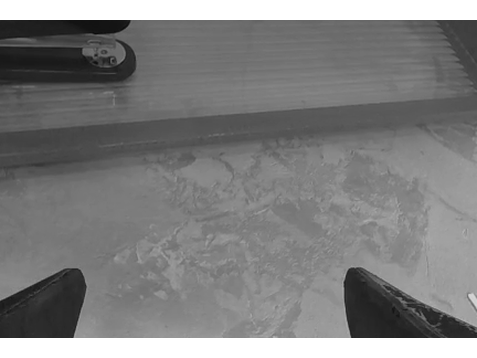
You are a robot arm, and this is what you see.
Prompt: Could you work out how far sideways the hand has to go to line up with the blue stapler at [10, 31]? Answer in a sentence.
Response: The horizontal offset in the image from the tool tip to the blue stapler at [10, 31] is 12.5 cm left.

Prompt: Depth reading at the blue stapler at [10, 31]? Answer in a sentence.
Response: In camera coordinates, the blue stapler at [10, 31] has a depth of 25.3 cm.

